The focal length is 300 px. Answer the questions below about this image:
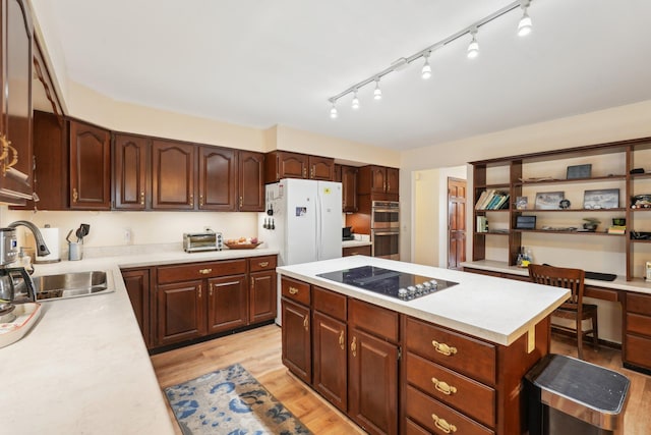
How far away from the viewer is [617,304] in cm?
307

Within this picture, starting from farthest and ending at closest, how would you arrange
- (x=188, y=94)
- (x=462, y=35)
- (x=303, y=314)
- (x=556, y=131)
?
(x=556, y=131)
(x=188, y=94)
(x=303, y=314)
(x=462, y=35)

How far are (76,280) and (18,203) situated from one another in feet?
4.03

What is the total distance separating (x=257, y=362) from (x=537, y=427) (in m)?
2.18

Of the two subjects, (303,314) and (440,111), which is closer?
(303,314)

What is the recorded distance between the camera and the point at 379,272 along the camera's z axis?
2303 millimetres

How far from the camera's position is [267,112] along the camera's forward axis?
10.7ft

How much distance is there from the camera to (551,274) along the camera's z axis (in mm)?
2824

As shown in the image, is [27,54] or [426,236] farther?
[426,236]

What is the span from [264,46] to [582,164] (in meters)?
3.58

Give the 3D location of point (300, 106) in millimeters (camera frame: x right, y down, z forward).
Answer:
(-260, -1155, 3082)

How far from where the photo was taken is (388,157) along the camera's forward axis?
16.5 feet

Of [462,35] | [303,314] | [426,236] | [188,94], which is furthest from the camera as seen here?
[426,236]

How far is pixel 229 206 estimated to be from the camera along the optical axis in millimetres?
3619

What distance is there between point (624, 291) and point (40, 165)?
5163mm

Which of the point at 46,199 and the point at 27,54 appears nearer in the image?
the point at 27,54

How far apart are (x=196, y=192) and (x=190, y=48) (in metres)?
1.70

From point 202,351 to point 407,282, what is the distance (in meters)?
2.23

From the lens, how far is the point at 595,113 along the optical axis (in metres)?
3.20

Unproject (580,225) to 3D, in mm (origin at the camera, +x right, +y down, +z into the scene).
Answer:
(2869, 92, 3332)

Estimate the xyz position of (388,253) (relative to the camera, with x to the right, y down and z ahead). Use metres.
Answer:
(1.06, 0.60, 5.01)

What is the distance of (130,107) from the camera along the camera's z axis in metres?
3.04

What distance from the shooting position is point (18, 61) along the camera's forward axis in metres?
1.10
